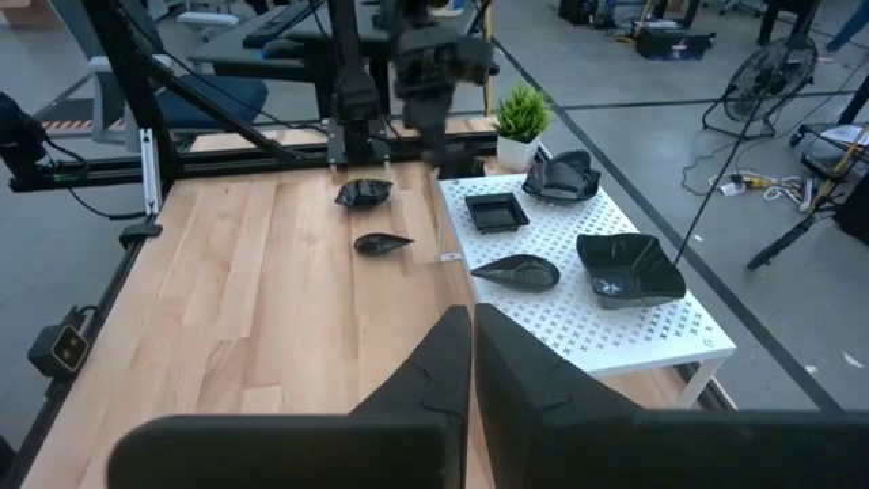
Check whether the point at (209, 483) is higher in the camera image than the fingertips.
No.
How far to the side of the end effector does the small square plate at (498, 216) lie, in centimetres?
Roughly 7.0 centimetres right for the small square plate at (498, 216).
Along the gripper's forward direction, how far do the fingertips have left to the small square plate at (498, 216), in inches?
16.2 inches along the approach axis.
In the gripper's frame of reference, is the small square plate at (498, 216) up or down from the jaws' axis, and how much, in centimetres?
The up/down move of the end effector in its own frame that lines it up with the small square plate at (498, 216) is 9.6 centimetres down.
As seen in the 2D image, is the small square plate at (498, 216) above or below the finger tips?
The small square plate at (498, 216) appears above the finger tips in the 2D image.
